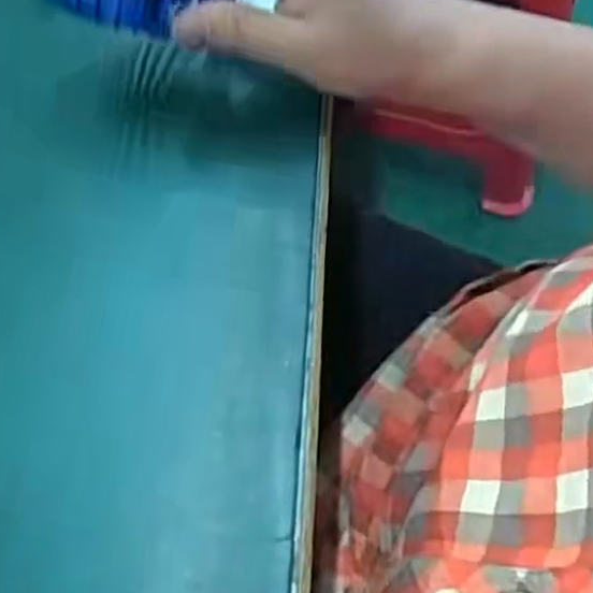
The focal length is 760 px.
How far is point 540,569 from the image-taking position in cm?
26.4

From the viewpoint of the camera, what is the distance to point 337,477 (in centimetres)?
39.1

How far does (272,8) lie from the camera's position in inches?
11.86

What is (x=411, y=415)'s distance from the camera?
36.6 cm

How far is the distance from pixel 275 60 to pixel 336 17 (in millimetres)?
32

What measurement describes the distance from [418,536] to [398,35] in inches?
7.80

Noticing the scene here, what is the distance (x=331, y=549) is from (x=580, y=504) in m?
0.144

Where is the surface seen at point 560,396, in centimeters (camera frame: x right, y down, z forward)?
(9.1, 3.3, 27.8)

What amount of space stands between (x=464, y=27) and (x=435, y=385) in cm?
16.5

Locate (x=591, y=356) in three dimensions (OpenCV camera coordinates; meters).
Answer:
(0.100, 0.019, 0.269)

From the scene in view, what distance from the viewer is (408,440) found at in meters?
0.360

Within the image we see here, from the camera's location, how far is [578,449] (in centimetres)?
26.6

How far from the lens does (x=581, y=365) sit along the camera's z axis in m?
0.272

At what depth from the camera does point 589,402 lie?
266mm

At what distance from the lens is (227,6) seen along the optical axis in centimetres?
30.0

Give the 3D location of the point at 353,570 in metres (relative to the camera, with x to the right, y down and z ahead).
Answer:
(0.025, 0.118, 0.359)
